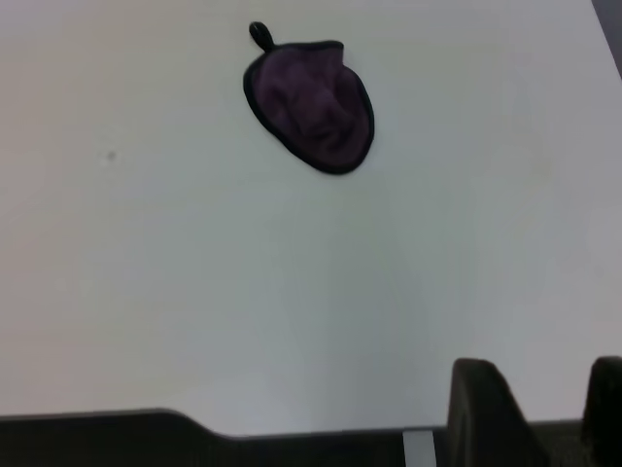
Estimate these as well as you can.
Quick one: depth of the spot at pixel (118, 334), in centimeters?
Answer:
Around 49.4 cm.
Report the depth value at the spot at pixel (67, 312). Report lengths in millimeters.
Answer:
Around 502 mm.
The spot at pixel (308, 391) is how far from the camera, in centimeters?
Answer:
Around 47.5 cm.
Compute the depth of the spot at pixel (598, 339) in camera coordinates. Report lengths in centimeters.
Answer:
Around 49.8 cm.
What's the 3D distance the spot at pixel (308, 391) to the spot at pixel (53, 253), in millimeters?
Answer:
Around 255 mm.
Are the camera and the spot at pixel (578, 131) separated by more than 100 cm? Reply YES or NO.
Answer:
NO.
